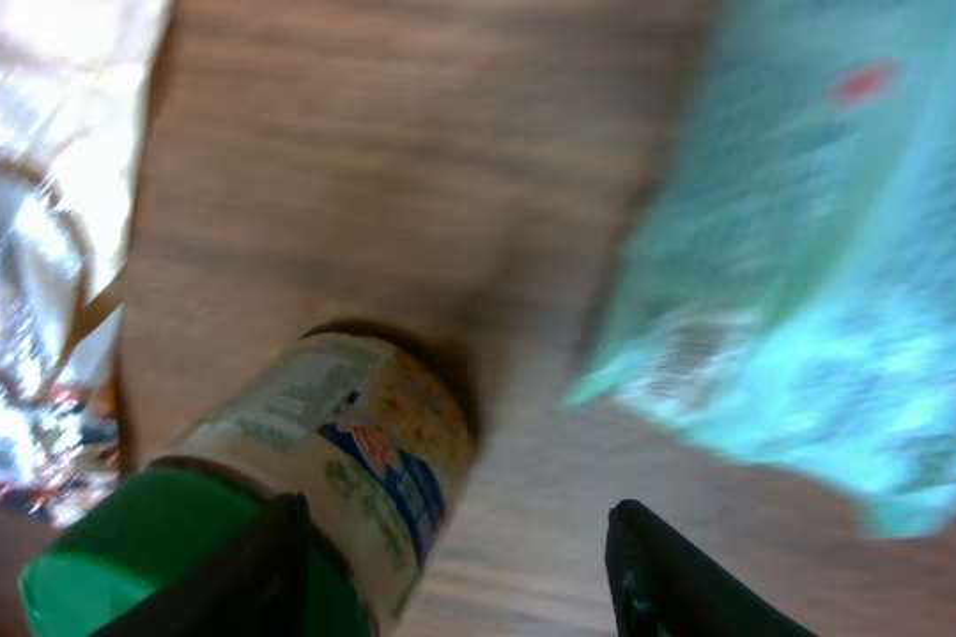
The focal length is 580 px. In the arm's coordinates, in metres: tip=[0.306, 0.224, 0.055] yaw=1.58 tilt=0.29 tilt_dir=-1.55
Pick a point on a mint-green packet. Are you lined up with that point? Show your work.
Mint-green packet: pixel (815, 338)
Spot straight below the gripper: (534, 353)
Offset right in the image: about 0.062 m
Offset up in the image: about 0.014 m
Image right, in the arm's axes = (cos(yaw), sin(yaw)) = (cos(1.58), sin(1.58)) = (-0.009, 1.000)
Image up, in the arm's axes = (-sin(yaw), cos(yaw)) = (-1.000, -0.009)
Move = offset right * image right + offset up * image up = 0.062 * (-0.009, 1.000) + 0.014 * (-1.000, -0.009) = (-0.015, 0.062) m
Target = tip + move = (0.306, 0.224) + (-0.015, 0.062) = (0.291, 0.286) m
Length of the move = sqrt((-0.015)^2 + 0.062^2) = 0.064 m
Lined up (within 0.02 m)? 0.064 >= 0.02, so no
